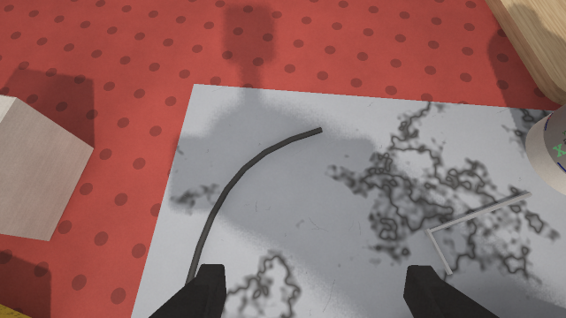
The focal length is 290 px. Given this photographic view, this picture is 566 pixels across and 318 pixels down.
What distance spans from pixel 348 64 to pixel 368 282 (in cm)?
15.3

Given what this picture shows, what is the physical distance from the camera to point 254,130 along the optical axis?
7.98 inches

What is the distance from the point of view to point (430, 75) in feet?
0.71

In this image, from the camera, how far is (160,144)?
20.2 centimetres

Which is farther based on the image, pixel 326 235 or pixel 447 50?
pixel 447 50

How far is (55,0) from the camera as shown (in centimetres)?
25.9

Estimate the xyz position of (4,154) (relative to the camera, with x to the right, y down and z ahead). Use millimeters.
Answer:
(-137, -2, 143)

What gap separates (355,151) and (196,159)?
10.6cm

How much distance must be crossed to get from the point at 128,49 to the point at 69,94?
0.184ft

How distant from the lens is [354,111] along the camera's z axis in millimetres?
206

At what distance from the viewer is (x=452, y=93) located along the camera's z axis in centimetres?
21.1

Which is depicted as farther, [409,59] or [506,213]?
[409,59]

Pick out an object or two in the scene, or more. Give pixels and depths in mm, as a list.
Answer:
- hex key [466,218]: 173 mm

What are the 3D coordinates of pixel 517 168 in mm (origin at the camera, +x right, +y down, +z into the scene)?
(150, 6, 187)

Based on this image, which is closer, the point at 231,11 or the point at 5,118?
the point at 5,118

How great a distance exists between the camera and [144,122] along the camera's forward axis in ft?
0.69

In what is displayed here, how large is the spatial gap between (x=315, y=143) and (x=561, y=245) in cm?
15.4

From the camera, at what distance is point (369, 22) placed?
9.42 inches
